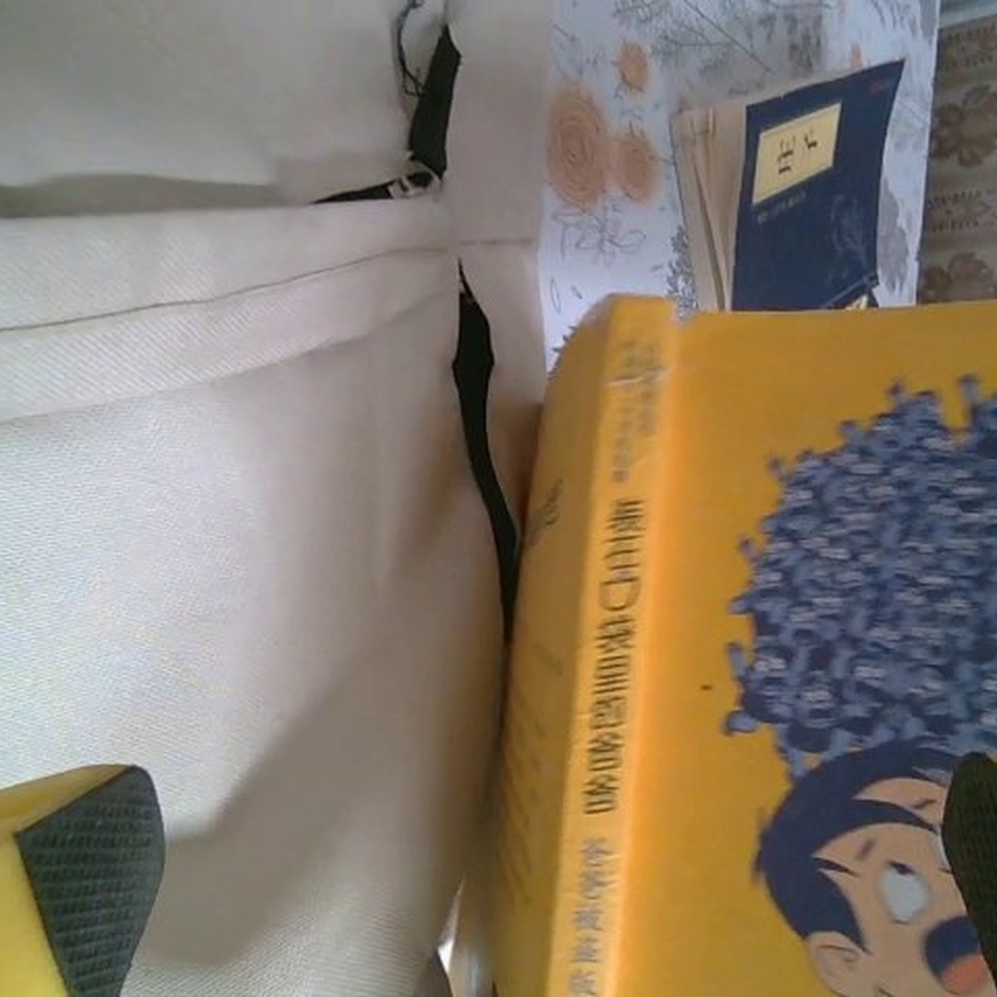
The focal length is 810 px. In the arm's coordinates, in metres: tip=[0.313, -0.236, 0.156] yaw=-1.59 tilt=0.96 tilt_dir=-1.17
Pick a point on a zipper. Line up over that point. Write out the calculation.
Zipper: pixel (472, 395)
Going straight down, the gripper lands at: (114, 640)
Offset right in the picture: about 0.117 m
Offset up in the picture: about 0.049 m
Picture right, in the arm's axes = (cos(yaw), sin(yaw)) = (cos(-1.59), sin(-1.59)) = (-0.019, -1.000)
Picture up, in the arm's axes = (-sin(yaw), cos(yaw)) = (1.000, -0.019)
Move = offset right * picture right + offset up * picture up = 0.117 * (-0.019, -1.000) + 0.049 * (1.000, -0.019) = (0.047, -0.118) m
Target = tip + move = (0.313, -0.236) + (0.047, -0.118) = (0.360, -0.354) m
Length of the move = sqrt(0.047^2 + (-0.118)^2) = 0.127 m
Lined up to begin with (within 0.02 m)? 0.127 >= 0.02, so no
